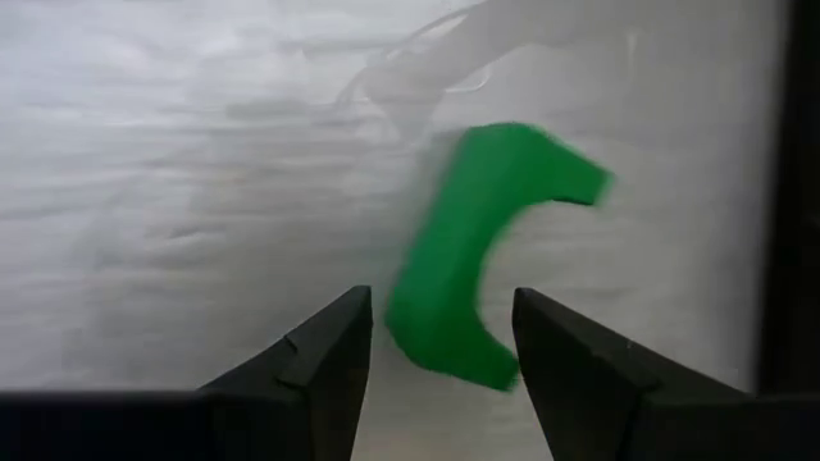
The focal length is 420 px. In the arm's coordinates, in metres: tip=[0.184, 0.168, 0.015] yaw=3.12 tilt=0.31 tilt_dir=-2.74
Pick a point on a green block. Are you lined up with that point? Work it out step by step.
Green block: pixel (477, 251)
Where the gripper would land: (449, 302)
Offset right in the image ≈ 0.005 m
Offset up in the image ≈ 0.014 m
Image right, in the arm's axes = (cos(yaw), sin(yaw)) = (cos(3.12), sin(3.12)) = (-1.000, 0.022)
Image up, in the arm's axes = (-sin(yaw), cos(yaw)) = (-0.022, -1.000)
Move = offset right * image right + offset up * image up = 0.005 * (-1.000, 0.022) + 0.014 * (-0.022, -1.000) = (-0.005, -0.014) m
New position = tip + move = (0.184, 0.168) + (-0.005, -0.014) = (0.179, 0.154) m
Length of the move = sqrt((-0.005)^2 + (-0.014)^2) = 0.015 m
Lined up (within 0.02 m)? 0.015 < 0.02, so yes
